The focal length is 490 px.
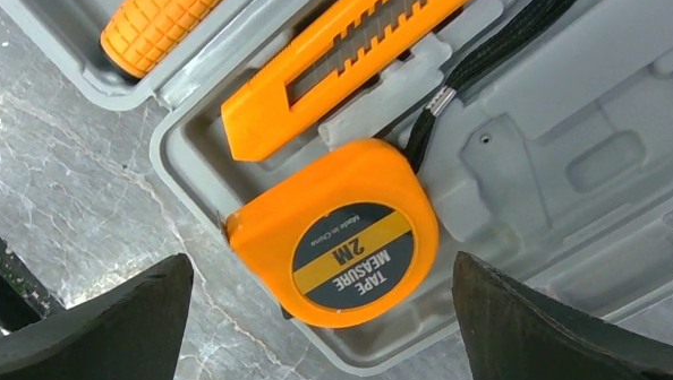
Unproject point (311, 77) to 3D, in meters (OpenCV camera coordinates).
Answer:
(-0.008, -0.034, 0.150)

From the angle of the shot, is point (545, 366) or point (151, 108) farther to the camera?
point (151, 108)

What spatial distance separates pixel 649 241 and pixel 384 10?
0.352 ft

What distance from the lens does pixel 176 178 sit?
0.542ft

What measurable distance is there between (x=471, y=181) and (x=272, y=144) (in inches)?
2.56

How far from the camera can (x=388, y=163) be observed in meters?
0.147

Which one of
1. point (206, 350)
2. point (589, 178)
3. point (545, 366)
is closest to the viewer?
point (545, 366)

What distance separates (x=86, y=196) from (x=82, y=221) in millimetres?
12

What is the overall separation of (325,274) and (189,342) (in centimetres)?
9.7

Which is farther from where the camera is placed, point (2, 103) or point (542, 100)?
point (2, 103)

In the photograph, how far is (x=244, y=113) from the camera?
0.496ft

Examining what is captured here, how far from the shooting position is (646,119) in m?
0.156

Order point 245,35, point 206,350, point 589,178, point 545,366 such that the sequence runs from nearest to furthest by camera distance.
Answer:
1. point 545,366
2. point 245,35
3. point 589,178
4. point 206,350

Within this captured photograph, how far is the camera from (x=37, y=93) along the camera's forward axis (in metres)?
0.183

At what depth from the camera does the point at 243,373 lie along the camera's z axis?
220mm

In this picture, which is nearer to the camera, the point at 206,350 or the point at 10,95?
the point at 10,95

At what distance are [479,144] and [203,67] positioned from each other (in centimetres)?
9.2

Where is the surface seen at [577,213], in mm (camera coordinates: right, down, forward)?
(83, 8, 171)

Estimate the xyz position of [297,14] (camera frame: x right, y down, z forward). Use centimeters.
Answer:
(-1.1, -5.1, 14.4)

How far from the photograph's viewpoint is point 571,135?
160mm

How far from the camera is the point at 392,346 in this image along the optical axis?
183mm

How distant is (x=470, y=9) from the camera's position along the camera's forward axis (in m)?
0.146

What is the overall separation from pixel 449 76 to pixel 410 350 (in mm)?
97
